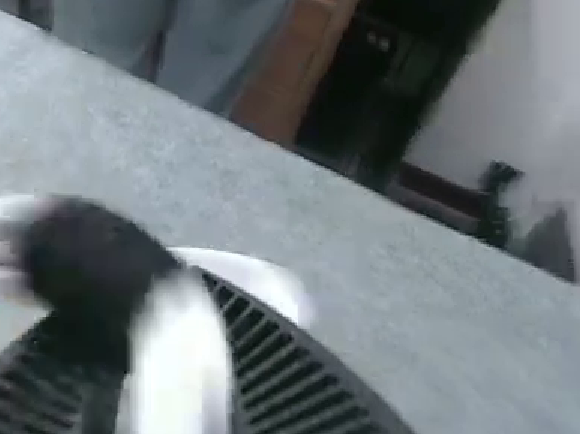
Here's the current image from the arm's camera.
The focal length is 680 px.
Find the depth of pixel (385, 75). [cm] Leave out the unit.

171.2

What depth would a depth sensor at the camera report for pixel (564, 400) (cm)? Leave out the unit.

48.6

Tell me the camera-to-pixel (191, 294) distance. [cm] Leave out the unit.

11.3

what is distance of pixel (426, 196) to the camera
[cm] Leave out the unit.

182.5

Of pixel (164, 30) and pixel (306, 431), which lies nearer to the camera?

pixel (306, 431)

